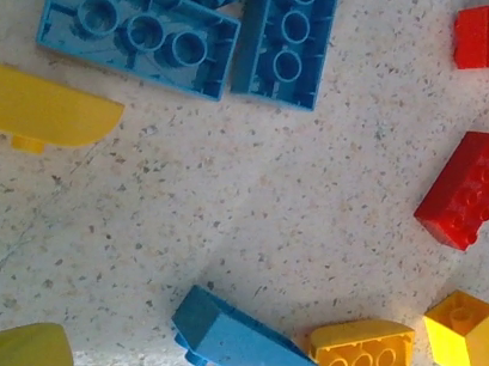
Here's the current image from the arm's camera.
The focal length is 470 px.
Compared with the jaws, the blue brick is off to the left.
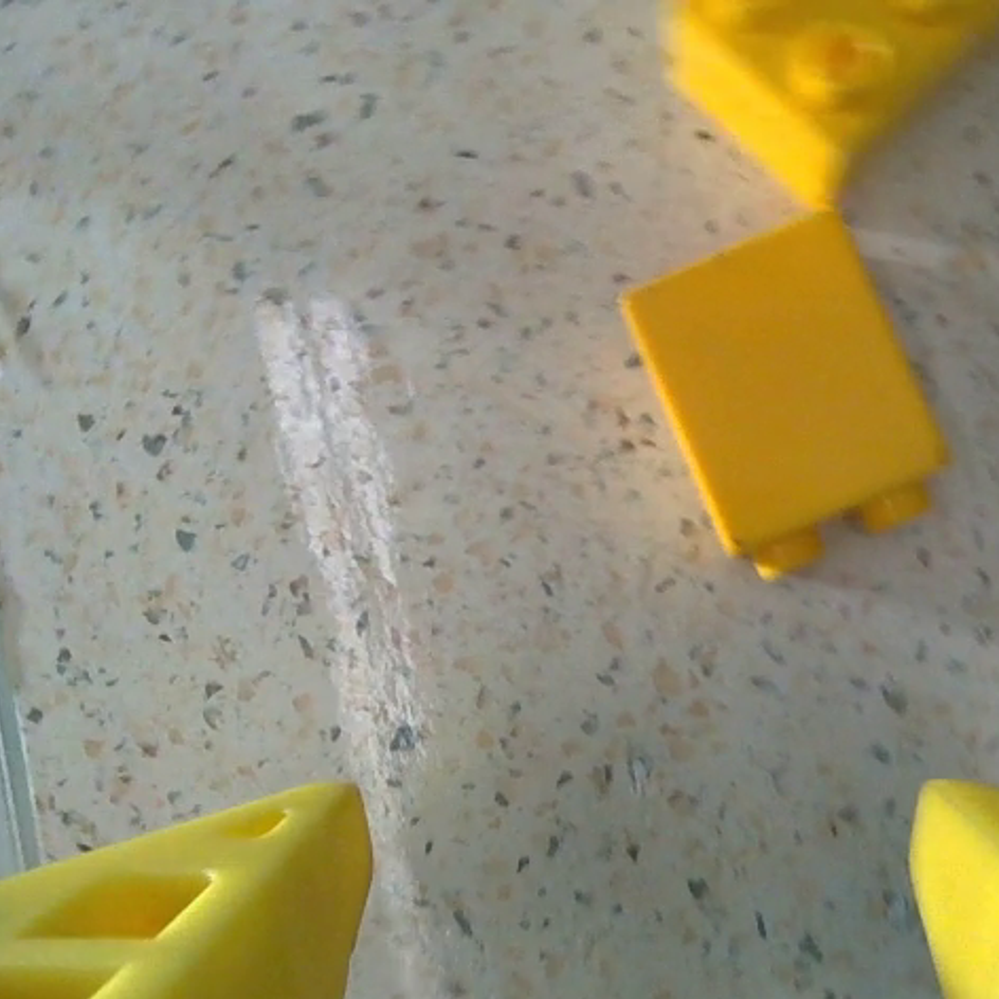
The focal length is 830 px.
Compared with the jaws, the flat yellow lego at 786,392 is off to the right.
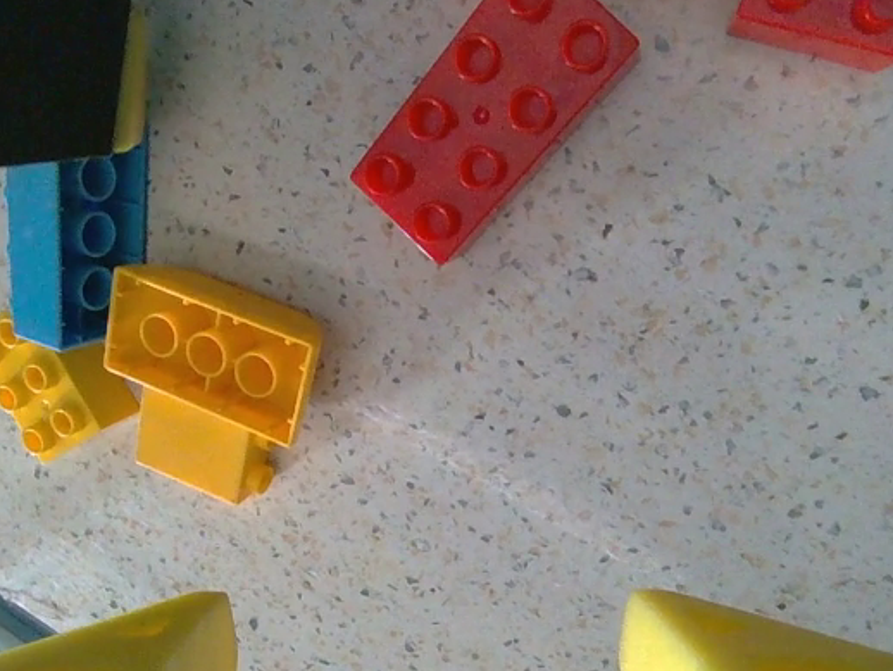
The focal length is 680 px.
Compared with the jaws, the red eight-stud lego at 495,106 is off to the right.
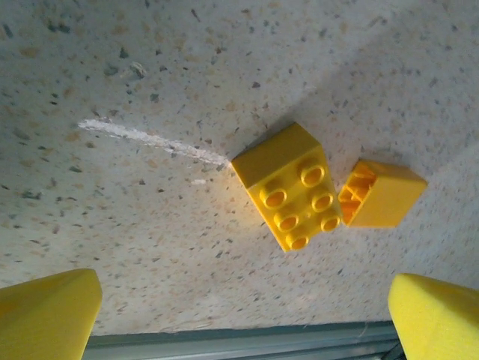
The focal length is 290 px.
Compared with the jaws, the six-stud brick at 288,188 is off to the right.
